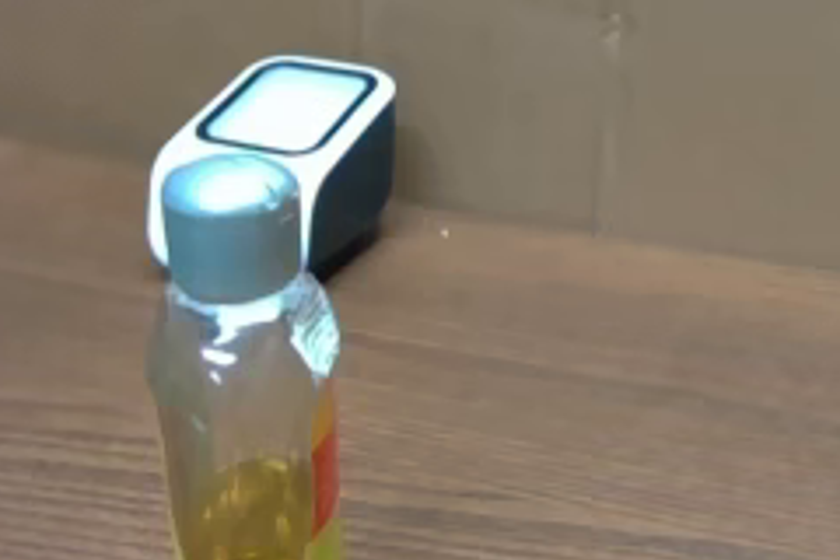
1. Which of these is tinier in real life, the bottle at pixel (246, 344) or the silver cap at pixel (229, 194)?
silver cap
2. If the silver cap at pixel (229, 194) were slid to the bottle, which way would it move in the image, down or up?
down
